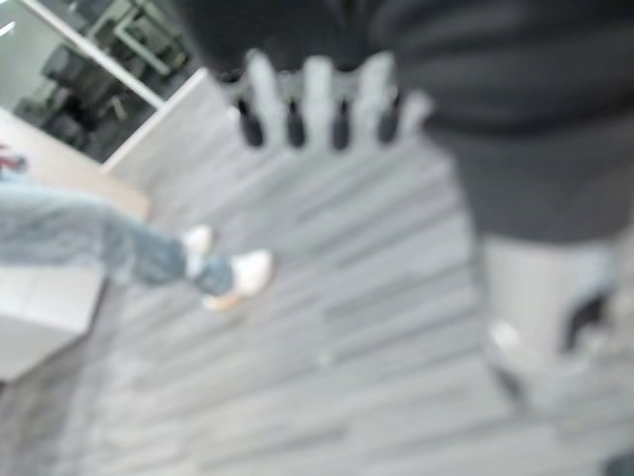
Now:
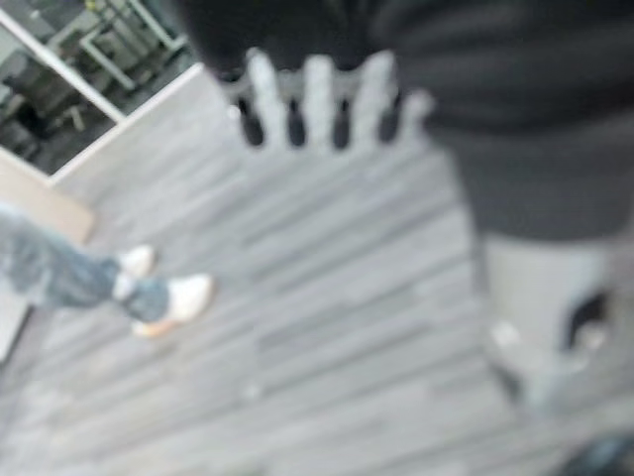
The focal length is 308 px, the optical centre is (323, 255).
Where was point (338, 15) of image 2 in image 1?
on the gripper
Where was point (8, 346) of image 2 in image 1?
[88, 320]
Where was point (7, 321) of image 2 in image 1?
[85, 300]
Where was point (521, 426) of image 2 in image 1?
[606, 388]
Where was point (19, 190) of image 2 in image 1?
[83, 180]
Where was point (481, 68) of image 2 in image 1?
on the gripper
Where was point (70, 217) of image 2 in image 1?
[130, 203]
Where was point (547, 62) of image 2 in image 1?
on the gripper
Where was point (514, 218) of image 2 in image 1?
on the gripper
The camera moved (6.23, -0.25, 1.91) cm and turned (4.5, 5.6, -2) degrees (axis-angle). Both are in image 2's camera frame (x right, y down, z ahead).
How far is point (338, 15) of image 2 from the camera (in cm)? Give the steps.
Match in image 1: it moves with the camera, so can't triangulate
Depth: about 8.9 cm
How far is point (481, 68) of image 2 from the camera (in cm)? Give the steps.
Match in image 1: it moves with the camera, so can't triangulate
Depth: about 6.4 cm
